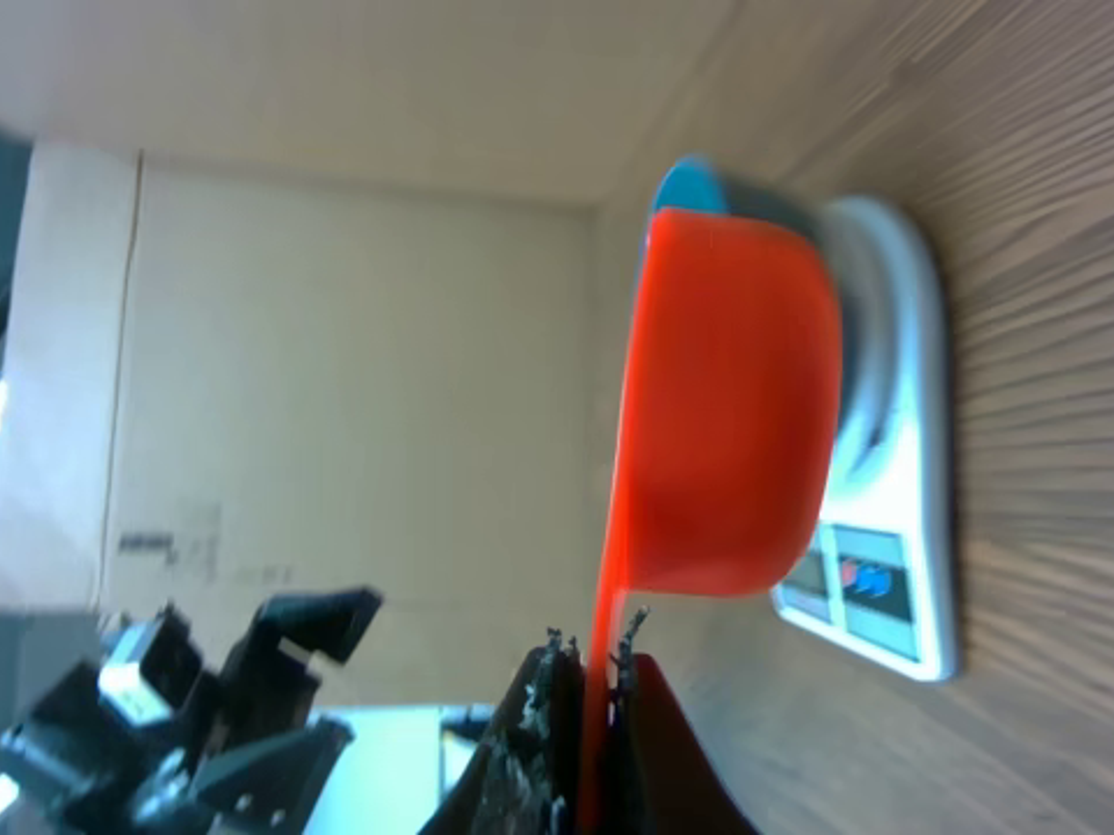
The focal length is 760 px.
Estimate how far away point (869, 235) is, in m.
0.33
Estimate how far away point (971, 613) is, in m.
0.30
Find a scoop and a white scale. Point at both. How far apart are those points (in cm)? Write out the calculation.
Scoop: pixel (729, 397), depth: about 10.0 cm
White scale: pixel (864, 592), depth: about 34.7 cm
Offset across the image: about 13.1 cm
Depth offset = 34.7 - 10.0 = 24.7 cm
Straight-line distance = sqrt(offset across the image^2 + depth offset^2) = sqrt(13.1^2 + 24.7^2) = 28.0 cm
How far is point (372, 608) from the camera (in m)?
0.49
